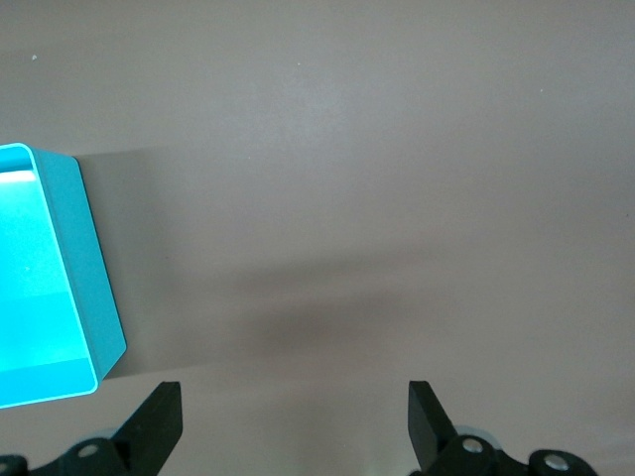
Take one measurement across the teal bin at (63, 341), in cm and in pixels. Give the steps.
True span: about 31.8 cm
Edge pixels: (63, 155), (63, 397)
Span in the image = 397 - 155 = 242 px
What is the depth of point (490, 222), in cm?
56.7
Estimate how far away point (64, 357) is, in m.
0.593
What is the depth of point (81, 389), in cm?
50.2
